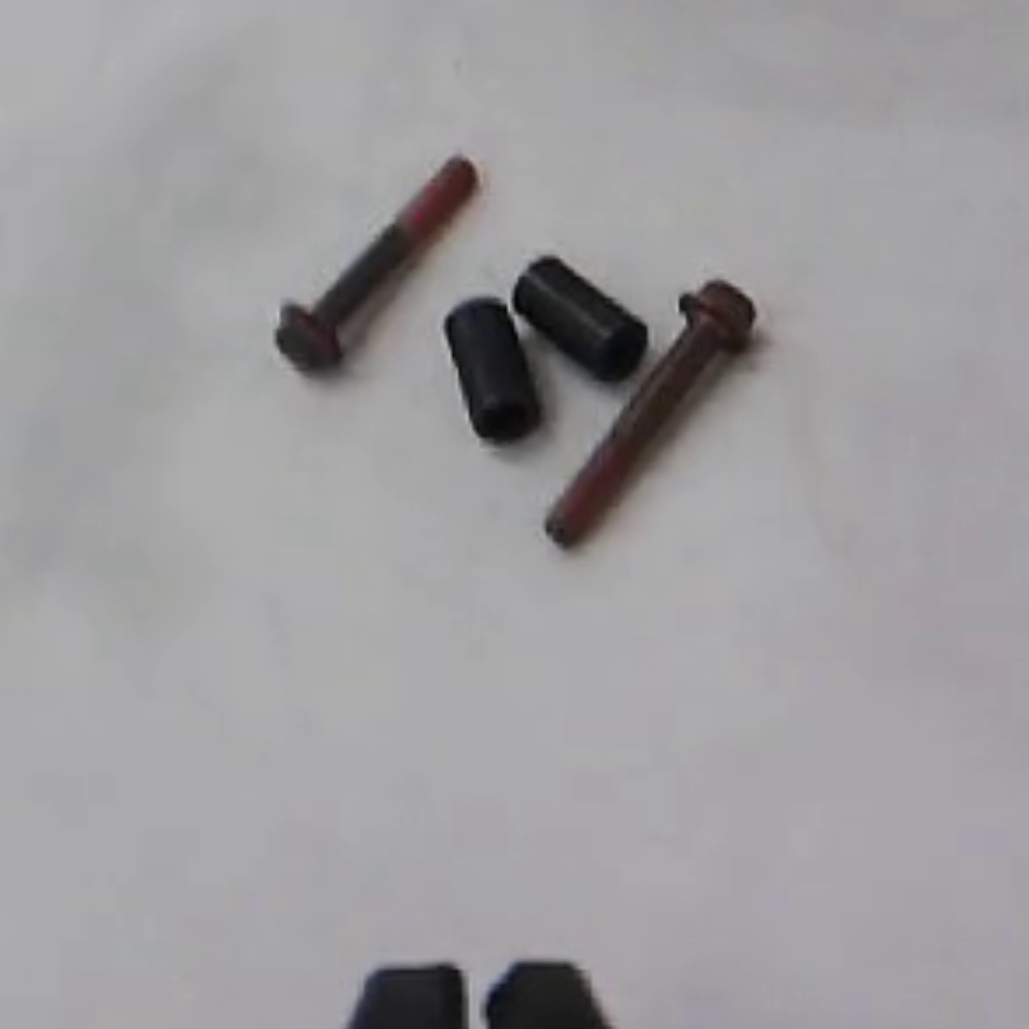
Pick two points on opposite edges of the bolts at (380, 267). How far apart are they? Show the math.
Physical span ~ 7.6 cm
Edges: (289, 359), (477, 171)
Apparent span = sqrt((477 - 289)**2 + (359 - 171)**2) = 266 px
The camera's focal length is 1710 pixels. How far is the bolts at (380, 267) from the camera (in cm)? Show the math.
Depth = focal length * physical span / apparent span = 1710 * 7.6 / 266 = 48.9 cm
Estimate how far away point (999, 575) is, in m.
0.379
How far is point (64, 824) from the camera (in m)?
0.422
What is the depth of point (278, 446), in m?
0.456
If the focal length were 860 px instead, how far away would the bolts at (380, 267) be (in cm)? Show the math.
Depth = focal length * physical span / apparent span = 860 * 7.6 / 266 = 24.6 cm
